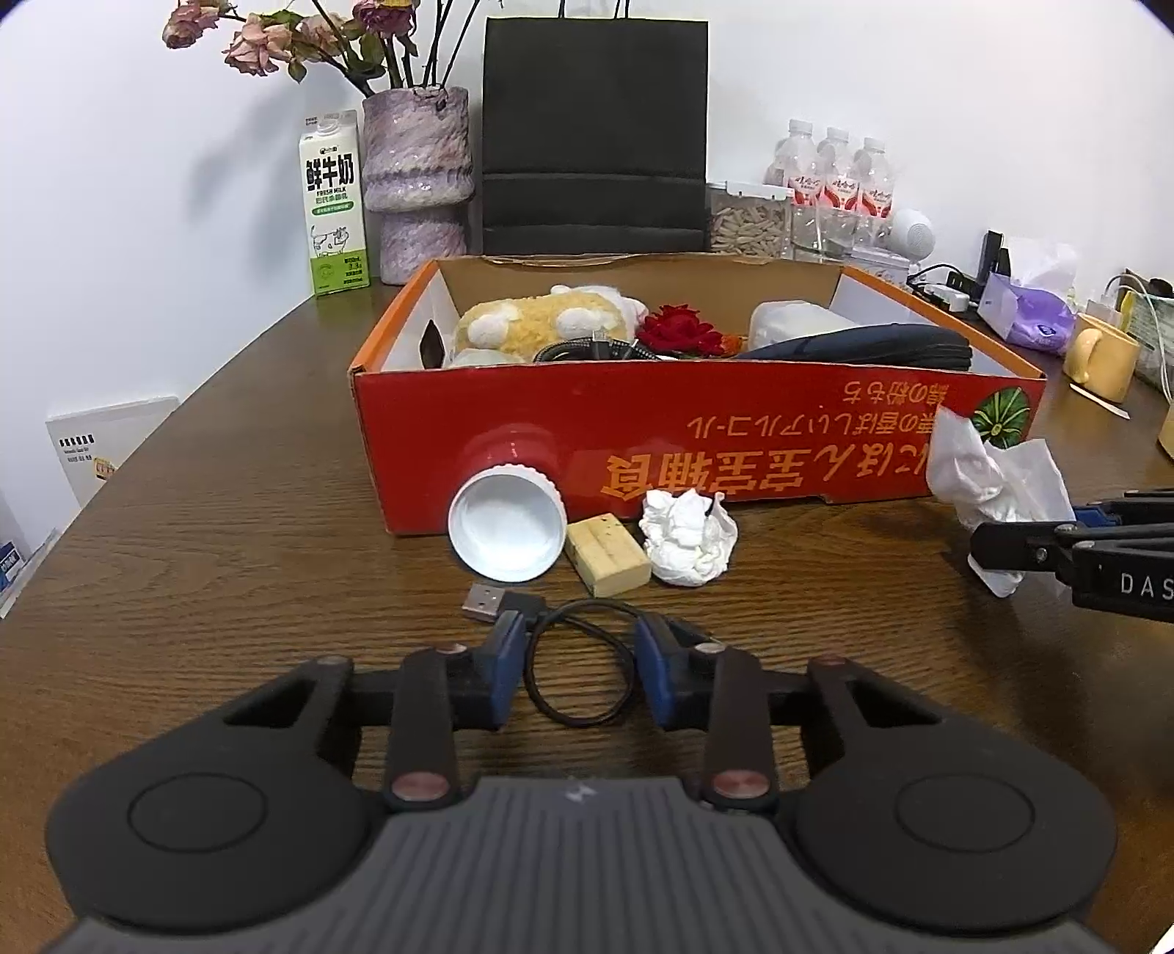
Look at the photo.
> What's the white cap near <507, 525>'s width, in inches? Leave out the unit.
1.7
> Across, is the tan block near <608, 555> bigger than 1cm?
Yes
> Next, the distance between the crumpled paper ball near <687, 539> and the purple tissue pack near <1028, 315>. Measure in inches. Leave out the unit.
26.4
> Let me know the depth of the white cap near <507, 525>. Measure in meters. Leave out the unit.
0.189
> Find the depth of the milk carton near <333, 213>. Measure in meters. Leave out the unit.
0.549
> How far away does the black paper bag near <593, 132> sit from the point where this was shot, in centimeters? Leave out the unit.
51.7
